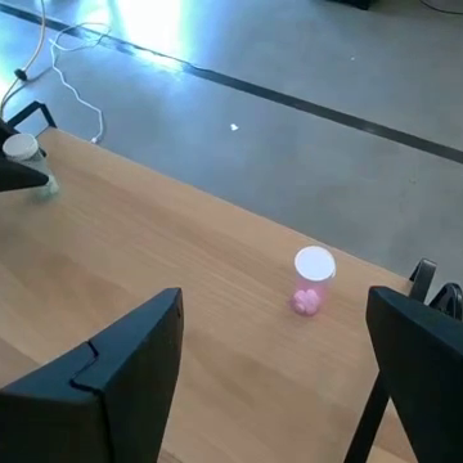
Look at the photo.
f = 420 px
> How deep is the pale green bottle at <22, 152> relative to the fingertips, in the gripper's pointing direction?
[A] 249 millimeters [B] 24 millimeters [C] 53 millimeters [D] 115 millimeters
A
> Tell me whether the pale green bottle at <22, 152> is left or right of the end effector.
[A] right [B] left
B
